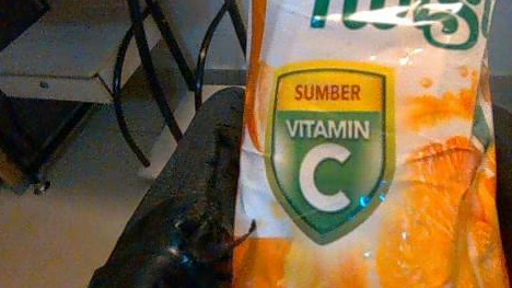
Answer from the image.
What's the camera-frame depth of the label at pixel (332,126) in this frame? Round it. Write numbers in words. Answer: six centimetres
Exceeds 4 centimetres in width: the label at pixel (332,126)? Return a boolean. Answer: false
